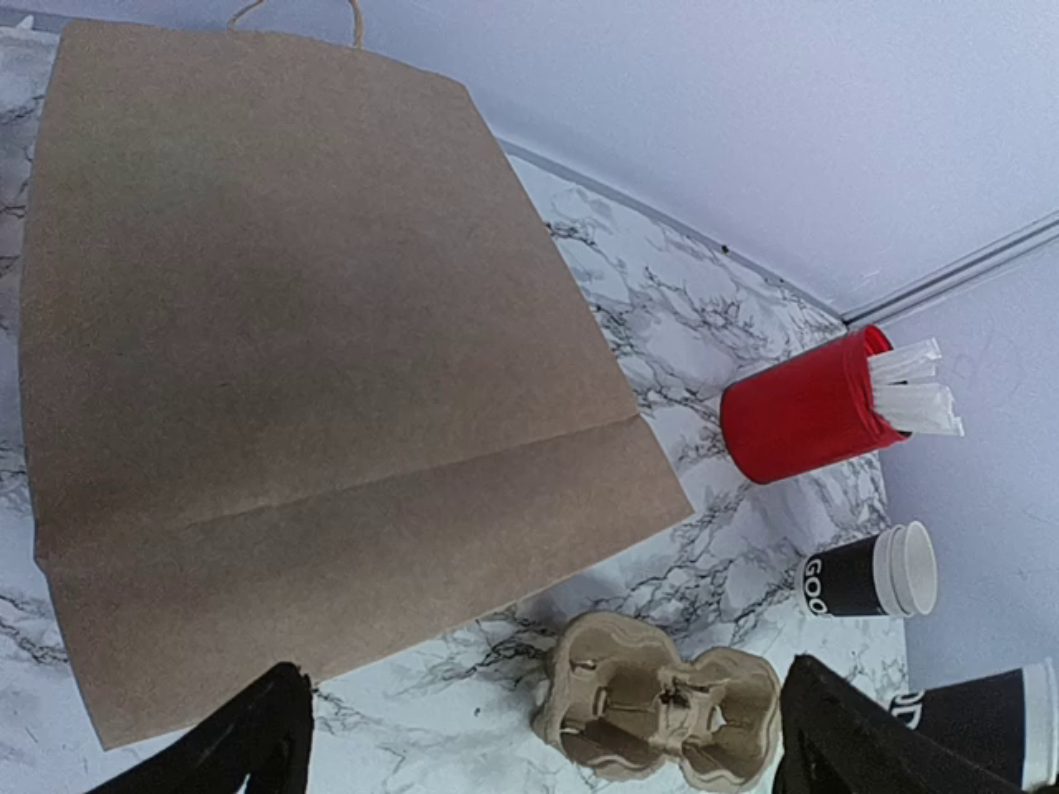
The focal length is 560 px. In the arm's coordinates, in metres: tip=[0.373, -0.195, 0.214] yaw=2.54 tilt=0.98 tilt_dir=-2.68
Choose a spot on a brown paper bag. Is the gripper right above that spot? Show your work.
Brown paper bag: at (333, 422)
Where the gripper would land: (388, 664)
Offset right in the picture ≈ -0.021 m
Offset up in the picture ≈ 0.079 m
Picture right, in the arm's axes = (cos(yaw), sin(yaw)) = (cos(2.54), sin(2.54)) = (-0.824, 0.566)
Picture up, in the arm's axes = (-sin(yaw), cos(yaw)) = (-0.566, -0.824)
Move = offset right × picture right + offset up × picture up = -0.021 × (-0.824, 0.566) + 0.079 × (-0.566, -0.824) = (-0.027, -0.077) m
Goal = tip + move = (0.373, -0.195) + (-0.027, -0.077) = (0.346, -0.272) m
Length of the move = √((-0.027)² + (-0.077)²) = 0.082 m
Lined up (within 0.02 m)? 0.082 ≥ 0.02, so no
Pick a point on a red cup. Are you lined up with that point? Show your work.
Red cup: at (800, 417)
Where the gripper would land: (388, 664)
Offset right in the picture ≈ 0.349 m
Offset up in the picture ≈ 0.165 m
Picture right, in the arm's axes = (cos(yaw), sin(yaw)) = (cos(2.54), sin(2.54)) = (-0.824, 0.566)
Picture up, in the arm's axes = (-sin(yaw), cos(yaw)) = (-0.566, -0.824)
Move = offset right × picture right + offset up × picture up = 0.349 × (-0.824, 0.566) + 0.165 × (-0.566, -0.824) = (-0.381, 0.062) m
Goal = tip + move = (0.373, -0.195) + (-0.381, 0.062) = (-0.008, -0.133) m
Length of the move = √((-0.381)² + 0.062²) = 0.386 m
Lined up (within 0.02 m)? 0.386 ≥ 0.02, so no
